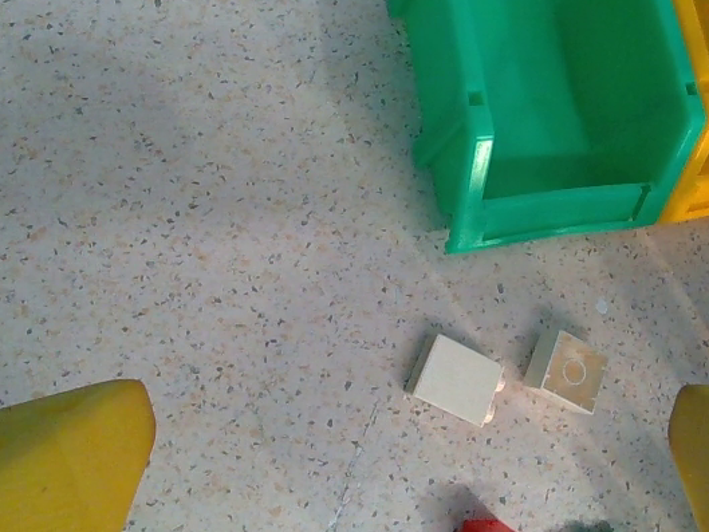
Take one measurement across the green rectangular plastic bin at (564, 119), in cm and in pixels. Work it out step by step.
Real size ≈ 13.2 cm
Opposite edges: (417, 83), (681, 37)
Size in the image = √((681 − 417)² + (83 − 37)²) = 268 px
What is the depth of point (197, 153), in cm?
25.5
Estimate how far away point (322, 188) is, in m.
0.268
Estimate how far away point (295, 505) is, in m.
0.232
